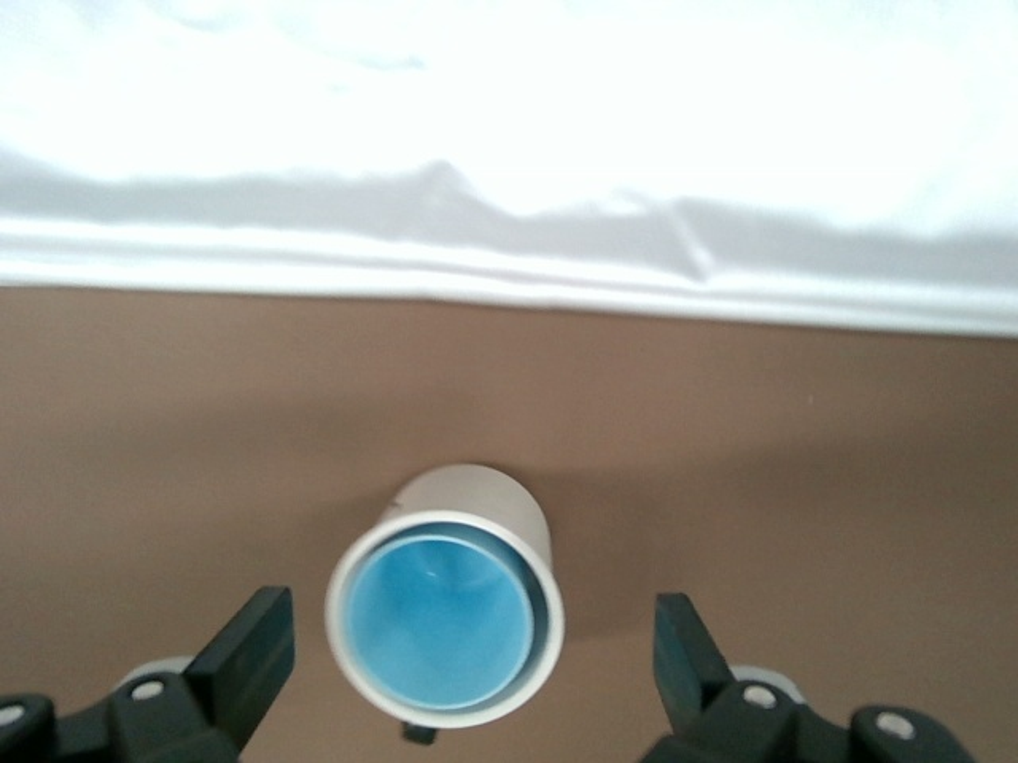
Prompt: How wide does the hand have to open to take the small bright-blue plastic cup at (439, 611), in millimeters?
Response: 77

